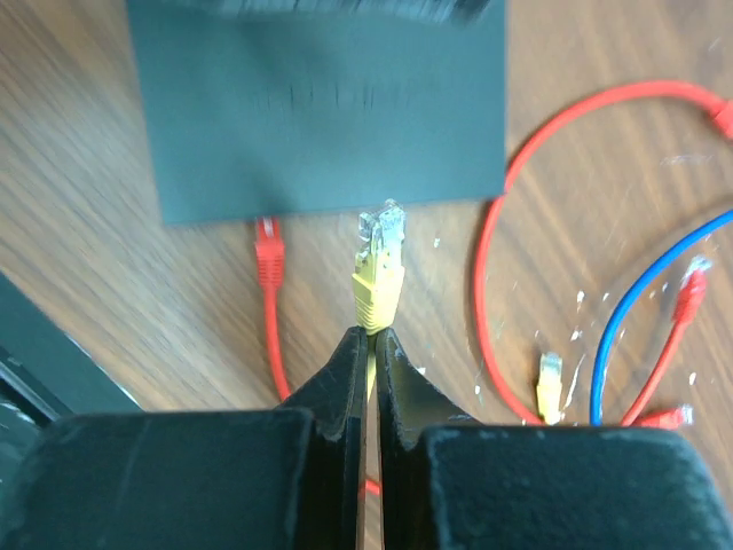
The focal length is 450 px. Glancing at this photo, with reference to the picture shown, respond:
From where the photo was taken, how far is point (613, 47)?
247 millimetres

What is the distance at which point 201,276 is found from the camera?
0.706ft

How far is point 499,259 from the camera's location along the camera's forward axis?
258 millimetres

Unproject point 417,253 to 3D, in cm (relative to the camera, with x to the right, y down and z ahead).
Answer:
(2.2, -1.5, 24.3)

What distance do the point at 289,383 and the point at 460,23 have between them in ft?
0.63

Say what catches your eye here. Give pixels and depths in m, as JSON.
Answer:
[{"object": "red plug", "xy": [268, 246], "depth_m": 0.203}, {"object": "switch", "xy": [321, 115], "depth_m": 0.189}, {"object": "yellow plug", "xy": [378, 275], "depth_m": 0.115}]

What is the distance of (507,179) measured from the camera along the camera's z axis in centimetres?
24.2

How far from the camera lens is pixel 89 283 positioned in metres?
0.20

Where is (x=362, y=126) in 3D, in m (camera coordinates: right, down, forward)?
(-0.006, -0.067, 0.195)

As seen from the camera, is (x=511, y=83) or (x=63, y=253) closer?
(x=63, y=253)

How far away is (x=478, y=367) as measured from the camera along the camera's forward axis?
0.27 meters

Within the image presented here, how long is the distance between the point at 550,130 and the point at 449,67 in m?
0.07

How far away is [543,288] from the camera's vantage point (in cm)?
27.1

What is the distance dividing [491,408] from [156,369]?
19.4 cm

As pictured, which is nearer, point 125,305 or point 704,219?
point 125,305

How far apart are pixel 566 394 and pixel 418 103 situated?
0.21 metres

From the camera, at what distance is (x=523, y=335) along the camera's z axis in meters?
0.28

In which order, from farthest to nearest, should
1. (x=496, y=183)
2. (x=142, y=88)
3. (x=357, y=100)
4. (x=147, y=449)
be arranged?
(x=496, y=183), (x=357, y=100), (x=142, y=88), (x=147, y=449)
